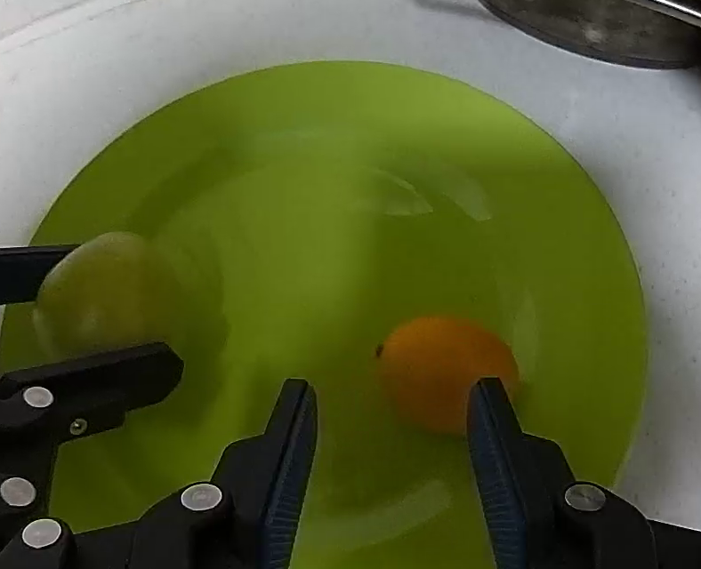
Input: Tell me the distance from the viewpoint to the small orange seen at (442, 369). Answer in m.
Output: 0.143 m
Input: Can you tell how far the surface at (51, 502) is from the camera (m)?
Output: 0.143 m
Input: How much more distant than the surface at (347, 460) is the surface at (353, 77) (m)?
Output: 0.059 m
